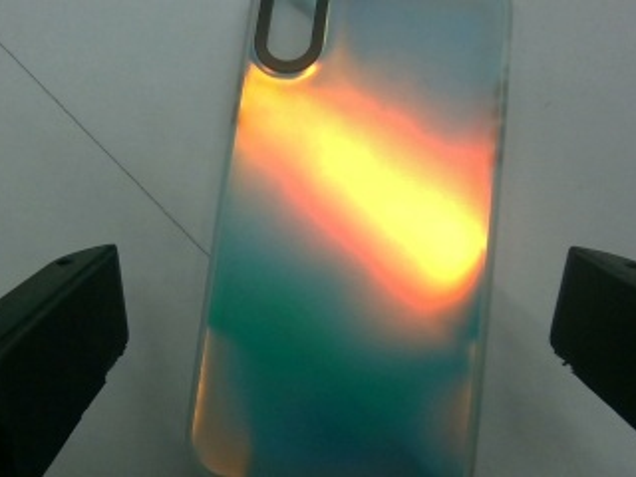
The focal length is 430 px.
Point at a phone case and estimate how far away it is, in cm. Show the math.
Position in the image: (354, 259)
Edge pixels: (215, 224), (492, 250)
Span in pixels = sqrt((492 - 215)**2 + (250 - 224)**2) = 278 px
True span ~ 7.9 cm
Distance from the camera = focal length * true span / span in pixels = 430 * 7.9 / 278 = 12.2 cm
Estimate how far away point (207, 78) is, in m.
0.13
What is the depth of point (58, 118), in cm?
13.4
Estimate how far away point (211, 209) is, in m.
0.13
